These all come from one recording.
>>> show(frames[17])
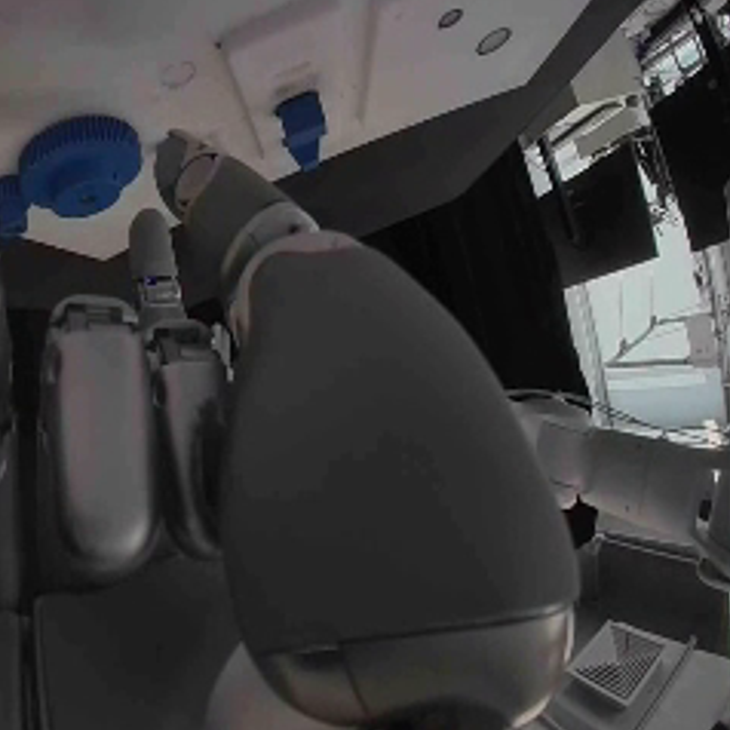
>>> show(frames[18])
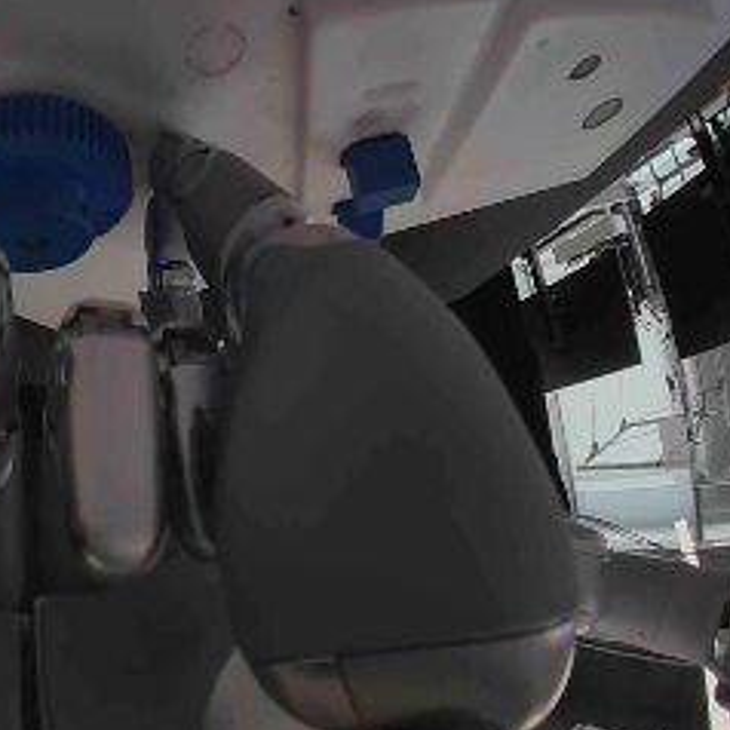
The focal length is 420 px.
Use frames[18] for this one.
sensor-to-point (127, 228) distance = 0.134 meters
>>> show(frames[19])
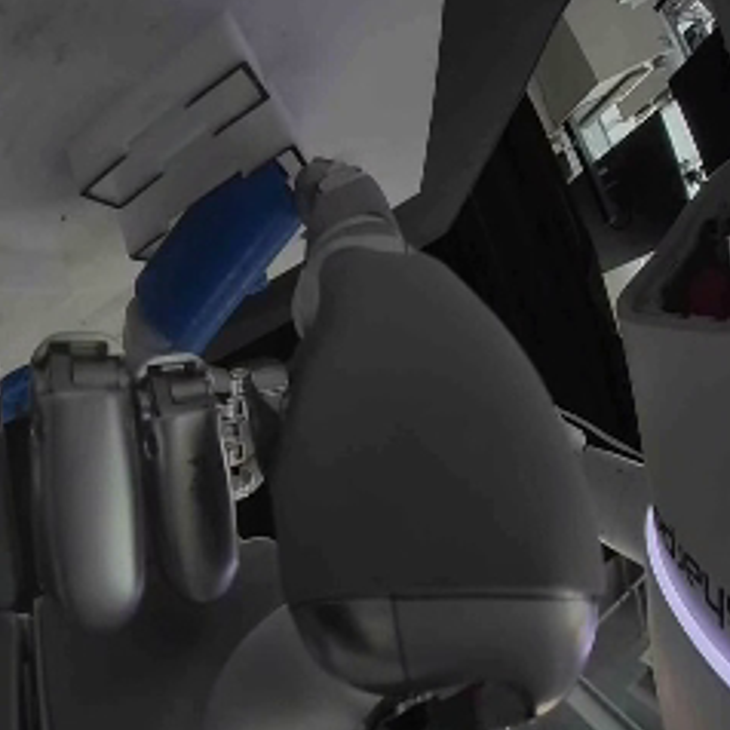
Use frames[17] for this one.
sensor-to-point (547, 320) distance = 1.485 meters
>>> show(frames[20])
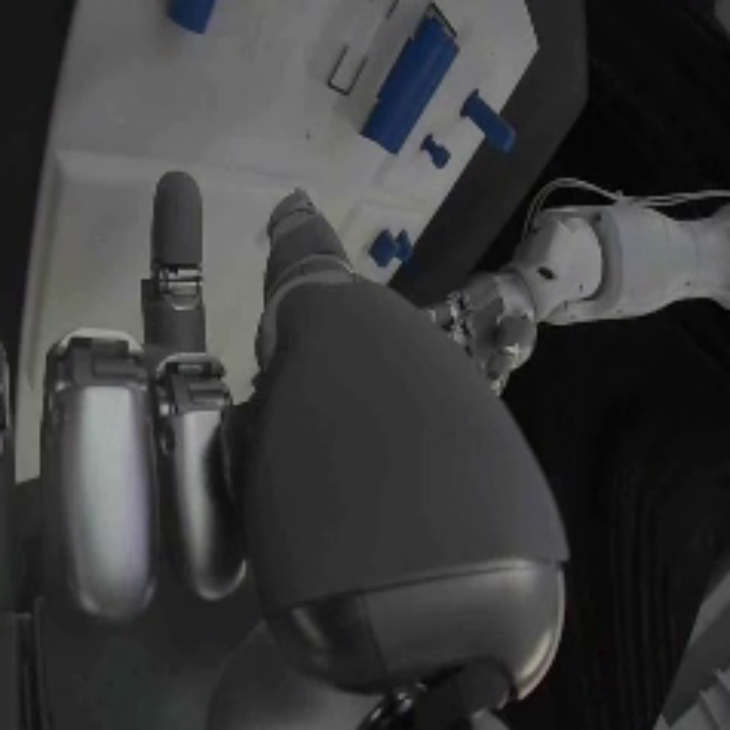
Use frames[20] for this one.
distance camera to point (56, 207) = 0.110 meters
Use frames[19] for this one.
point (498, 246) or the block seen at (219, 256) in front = The block seen at (219, 256)
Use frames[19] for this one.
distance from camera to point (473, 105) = 0.233 meters
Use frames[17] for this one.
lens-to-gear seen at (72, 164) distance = 0.134 meters
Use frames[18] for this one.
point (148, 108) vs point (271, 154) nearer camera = Point (148, 108)
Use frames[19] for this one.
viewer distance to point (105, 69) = 0.072 meters
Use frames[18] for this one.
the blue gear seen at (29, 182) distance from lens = 0.071 meters
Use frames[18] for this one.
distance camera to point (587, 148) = 0.219 meters
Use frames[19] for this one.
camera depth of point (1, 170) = 0.074 meters
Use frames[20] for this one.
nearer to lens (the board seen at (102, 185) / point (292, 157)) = The board seen at (102, 185)
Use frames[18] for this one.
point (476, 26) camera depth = 0.096 meters
